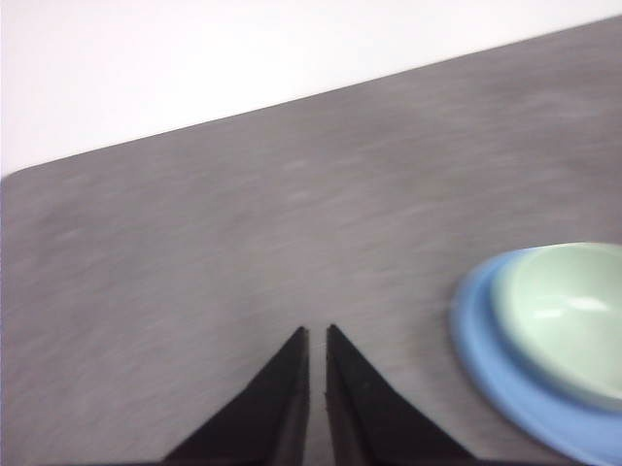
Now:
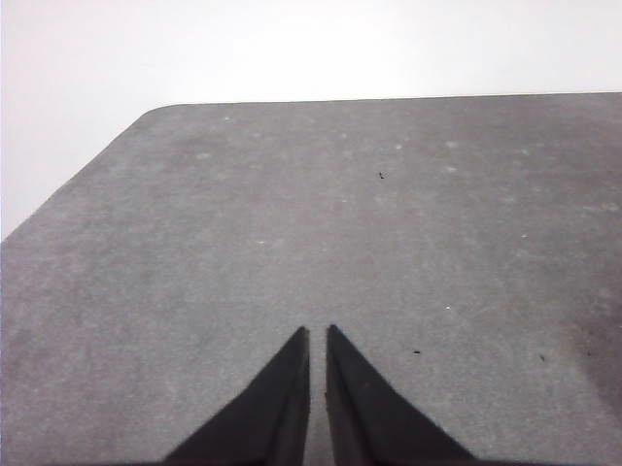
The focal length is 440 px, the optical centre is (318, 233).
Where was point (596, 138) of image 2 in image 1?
[412, 130]
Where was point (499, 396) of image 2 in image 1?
hidden
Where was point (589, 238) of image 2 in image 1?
[412, 244]
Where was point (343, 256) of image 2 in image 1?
[228, 320]
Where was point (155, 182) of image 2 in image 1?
[30, 283]
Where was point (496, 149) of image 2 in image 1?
[336, 163]
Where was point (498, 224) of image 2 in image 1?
[345, 249]
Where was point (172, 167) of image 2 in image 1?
[41, 259]
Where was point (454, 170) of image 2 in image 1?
[305, 195]
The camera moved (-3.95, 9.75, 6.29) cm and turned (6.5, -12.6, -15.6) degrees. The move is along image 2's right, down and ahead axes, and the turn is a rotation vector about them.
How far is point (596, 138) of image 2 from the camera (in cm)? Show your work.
In image 1: (412, 130)
Lens distortion: small
Corrected for the turn = (412, 130) rotated by (-6.5, 12.6, 15.6) degrees = (536, 219)
Disparity in y = 219 - 138 = 81 px
Pixels from centre = 219 - 233 = -14 px
Depth = (focal length × move down - pixels from centre × move ahead) / disparity = (440 × 9.75 - (-14) × 6.29) / 81 = (4290 - (-88.06)) / 81 = 4378.06 / 81 = 54.1 cm
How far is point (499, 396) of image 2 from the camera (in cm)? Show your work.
In image 1: hidden, so can't triangulate
Depth by eye ≈ 24.1 cm
